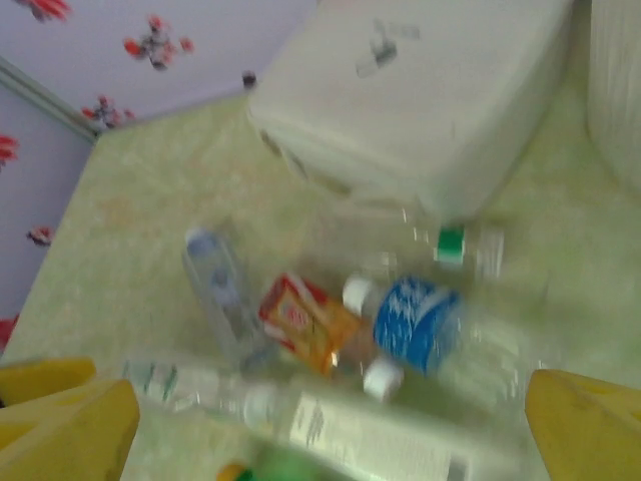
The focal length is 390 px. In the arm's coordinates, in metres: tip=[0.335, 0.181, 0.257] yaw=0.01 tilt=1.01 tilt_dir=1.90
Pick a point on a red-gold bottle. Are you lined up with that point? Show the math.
Red-gold bottle: pixel (305, 321)
Where the gripper would land if lowered straight down: (469, 429)
Error right in the image: about -0.111 m
Error up in the image: about 0.083 m
Image right, in the arm's axes = (cos(yaw), sin(yaw)) = (cos(0.01), sin(0.01)) = (1.000, 0.010)
Image up, in the arm's axes = (-sin(yaw), cos(yaw)) = (-0.010, 1.000)
Move = error right * image right + error up * image up = -0.111 * (1.000, 0.010) + 0.083 * (-0.010, 1.000) = (-0.112, 0.082) m
Goal = tip + move = (0.335, 0.181) + (-0.112, 0.082) = (0.223, 0.263) m
Length of the move = sqrt((-0.112)^2 + 0.082^2) = 0.139 m
Lined up (within 0.02 m)? 0.139 >= 0.02, so no
